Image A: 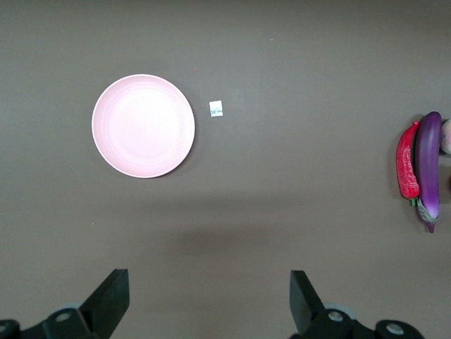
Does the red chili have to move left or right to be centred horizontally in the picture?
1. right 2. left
2
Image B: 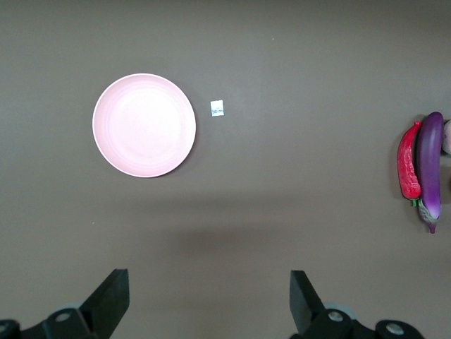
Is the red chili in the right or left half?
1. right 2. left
1
